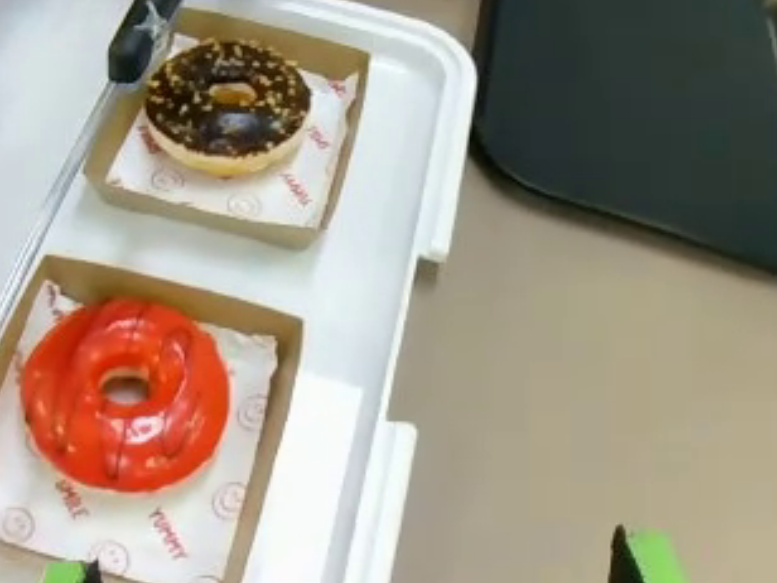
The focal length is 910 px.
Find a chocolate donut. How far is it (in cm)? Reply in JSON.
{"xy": [228, 102], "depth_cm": 49.8}
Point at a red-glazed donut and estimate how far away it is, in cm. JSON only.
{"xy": [145, 445], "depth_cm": 37.9}
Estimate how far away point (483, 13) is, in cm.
61.3
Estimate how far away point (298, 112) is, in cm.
50.1
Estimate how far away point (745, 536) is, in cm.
43.0
